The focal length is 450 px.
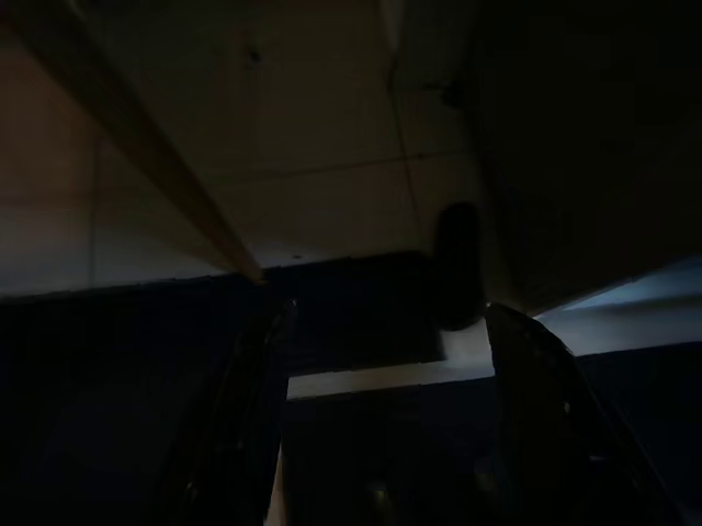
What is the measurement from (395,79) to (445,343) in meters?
0.461

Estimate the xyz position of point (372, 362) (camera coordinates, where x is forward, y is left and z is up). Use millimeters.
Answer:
(629, -23, -140)

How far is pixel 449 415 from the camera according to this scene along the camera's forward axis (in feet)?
2.000

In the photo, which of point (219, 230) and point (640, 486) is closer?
point (640, 486)

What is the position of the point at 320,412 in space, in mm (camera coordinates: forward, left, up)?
(606, 48, -204)

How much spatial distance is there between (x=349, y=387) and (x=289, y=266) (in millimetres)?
197

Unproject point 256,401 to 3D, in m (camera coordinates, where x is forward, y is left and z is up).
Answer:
(0.076, 0.017, -0.024)

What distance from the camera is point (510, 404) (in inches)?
3.78

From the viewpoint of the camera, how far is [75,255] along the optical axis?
26.39 inches

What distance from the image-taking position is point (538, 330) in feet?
0.297

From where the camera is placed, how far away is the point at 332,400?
2.003 ft

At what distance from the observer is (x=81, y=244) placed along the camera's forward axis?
67.6cm

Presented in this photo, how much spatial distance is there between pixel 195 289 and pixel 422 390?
358mm

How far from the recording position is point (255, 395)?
0.077 m

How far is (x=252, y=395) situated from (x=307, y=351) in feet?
1.856

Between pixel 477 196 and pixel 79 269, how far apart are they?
24.63 inches

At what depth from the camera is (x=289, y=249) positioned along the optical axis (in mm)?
675

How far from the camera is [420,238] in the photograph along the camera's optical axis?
0.688 m

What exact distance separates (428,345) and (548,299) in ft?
0.585
